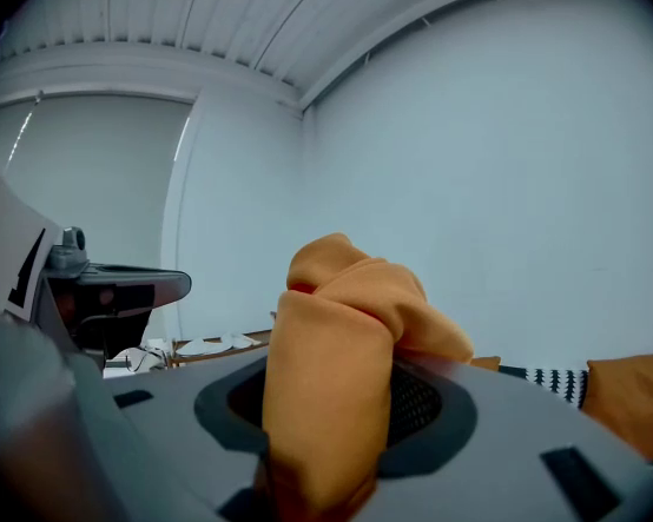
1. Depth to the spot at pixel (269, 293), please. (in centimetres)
It's about 124.6 cm away.
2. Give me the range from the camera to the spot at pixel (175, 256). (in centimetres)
Somewhere near 89.2 cm.
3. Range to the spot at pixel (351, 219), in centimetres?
The depth is 106.6 cm.
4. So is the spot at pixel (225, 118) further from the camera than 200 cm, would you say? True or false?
false
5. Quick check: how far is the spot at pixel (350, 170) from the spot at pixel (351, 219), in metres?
I get 0.337 m.
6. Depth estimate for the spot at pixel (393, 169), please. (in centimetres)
I'd estimate 84.5 cm.
